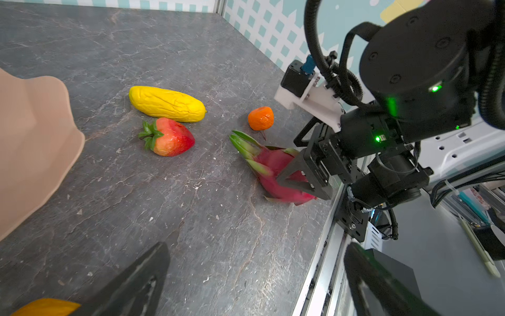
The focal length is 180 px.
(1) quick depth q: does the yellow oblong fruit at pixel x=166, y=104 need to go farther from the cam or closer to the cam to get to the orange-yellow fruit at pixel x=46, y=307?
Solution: closer
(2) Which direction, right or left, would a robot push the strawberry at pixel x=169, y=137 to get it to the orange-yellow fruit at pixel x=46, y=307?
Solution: left
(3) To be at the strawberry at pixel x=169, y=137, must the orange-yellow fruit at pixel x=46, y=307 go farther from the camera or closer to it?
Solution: farther
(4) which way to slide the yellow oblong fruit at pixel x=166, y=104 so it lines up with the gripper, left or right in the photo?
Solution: right
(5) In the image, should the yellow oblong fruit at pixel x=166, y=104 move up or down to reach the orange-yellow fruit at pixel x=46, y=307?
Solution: down
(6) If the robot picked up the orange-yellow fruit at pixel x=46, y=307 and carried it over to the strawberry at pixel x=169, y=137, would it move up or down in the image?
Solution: up
